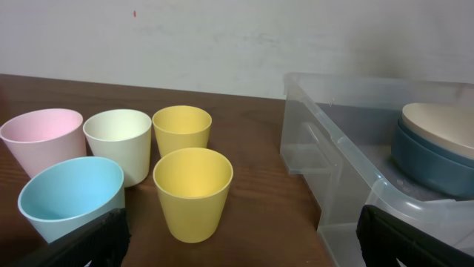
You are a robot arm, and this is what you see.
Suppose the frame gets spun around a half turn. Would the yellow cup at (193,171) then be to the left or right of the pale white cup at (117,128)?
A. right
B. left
B
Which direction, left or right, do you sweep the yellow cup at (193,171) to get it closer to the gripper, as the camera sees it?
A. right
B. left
A
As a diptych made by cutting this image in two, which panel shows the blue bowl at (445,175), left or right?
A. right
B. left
A
